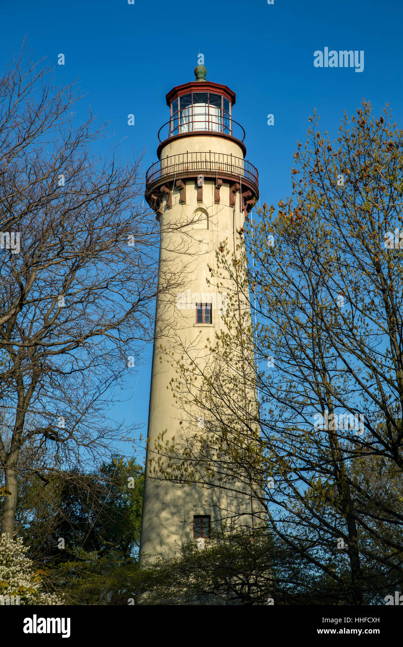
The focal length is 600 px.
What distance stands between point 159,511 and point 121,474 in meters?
2.47

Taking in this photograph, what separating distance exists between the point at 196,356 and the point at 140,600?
7392 millimetres

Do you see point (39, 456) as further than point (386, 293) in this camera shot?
Yes

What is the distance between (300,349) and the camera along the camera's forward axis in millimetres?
11406

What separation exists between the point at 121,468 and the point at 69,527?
14.4 meters

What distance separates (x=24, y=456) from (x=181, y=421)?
6450mm

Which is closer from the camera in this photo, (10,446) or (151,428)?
(10,446)

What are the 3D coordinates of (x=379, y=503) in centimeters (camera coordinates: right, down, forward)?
(312, 316, 1057)

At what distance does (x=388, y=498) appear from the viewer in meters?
13.6

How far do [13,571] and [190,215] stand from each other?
13.9 m

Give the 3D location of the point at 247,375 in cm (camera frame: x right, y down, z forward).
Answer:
(97, 109, 1261)

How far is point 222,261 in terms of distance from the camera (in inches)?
492

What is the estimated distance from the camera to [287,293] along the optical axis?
11.9m

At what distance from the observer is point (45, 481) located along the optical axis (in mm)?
14812

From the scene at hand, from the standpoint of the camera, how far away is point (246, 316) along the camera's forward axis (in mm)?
14203

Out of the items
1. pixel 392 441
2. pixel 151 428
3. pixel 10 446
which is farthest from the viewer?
pixel 151 428

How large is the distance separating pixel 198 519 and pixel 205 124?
49.3ft

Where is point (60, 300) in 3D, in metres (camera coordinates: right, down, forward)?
(-2.82, -0.46, 12.00)

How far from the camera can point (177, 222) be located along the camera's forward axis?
43.3ft

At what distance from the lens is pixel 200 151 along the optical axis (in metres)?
23.0

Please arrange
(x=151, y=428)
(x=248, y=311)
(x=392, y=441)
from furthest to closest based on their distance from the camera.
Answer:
(x=151, y=428) > (x=248, y=311) > (x=392, y=441)

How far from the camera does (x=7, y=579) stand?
12.4 m
